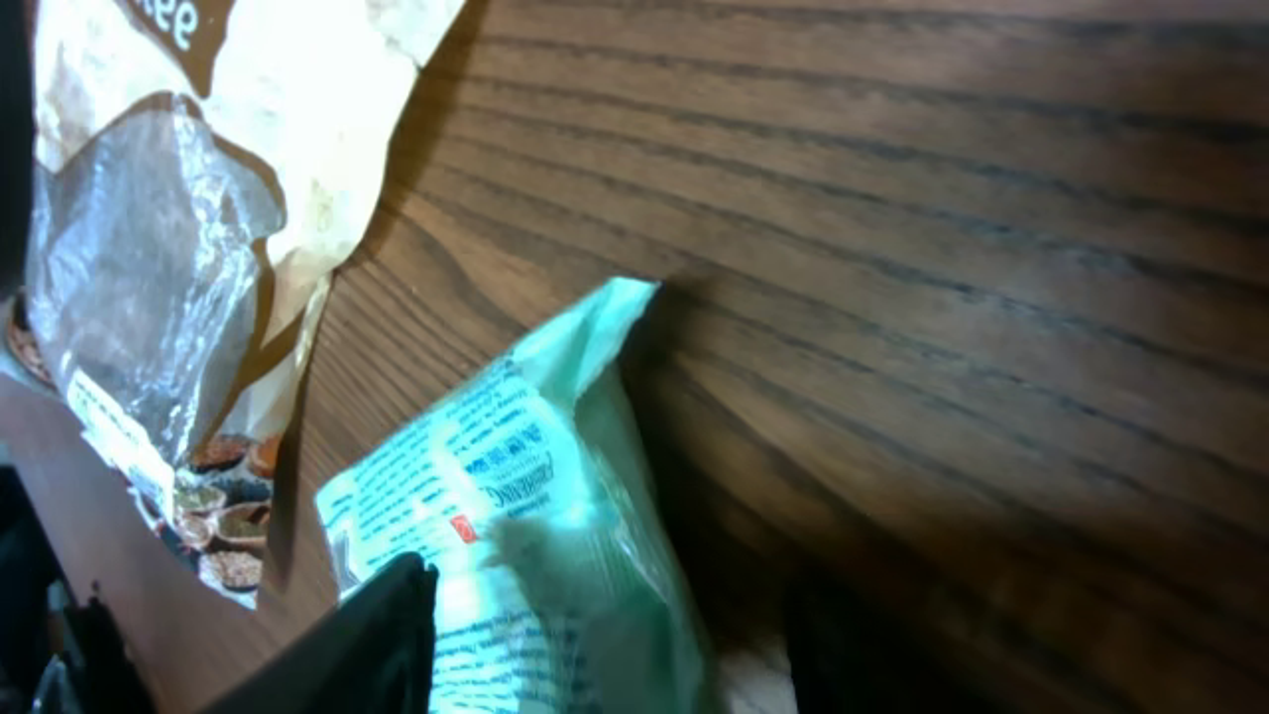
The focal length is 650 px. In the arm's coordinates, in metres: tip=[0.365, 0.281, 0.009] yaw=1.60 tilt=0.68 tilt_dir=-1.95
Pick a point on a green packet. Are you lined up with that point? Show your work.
Green packet: pixel (504, 486)
Spot straight below the gripper: (627, 590)
Error right in the image ≈ -0.016 m
Error up in the image ≈ 0.015 m
Image right, in the arm's axes = (cos(yaw), sin(yaw)) = (cos(1.60), sin(1.60)) = (-0.029, 1.000)
Image up, in the arm's axes = (-sin(yaw), cos(yaw)) = (-1.000, -0.029)
Move = error right · image right + error up · image up = -0.016 · (-0.029, 1.000) + 0.015 · (-1.000, -0.029) = (-0.015, -0.016) m
Goal = tip + move = (0.365, 0.281) + (-0.015, -0.016) = (0.350, 0.265) m
Length of the move = √((-0.015)² + (-0.016)²) = 0.022 m
Lined up (within 0.02 m)? 0.022 ≥ 0.02, so no
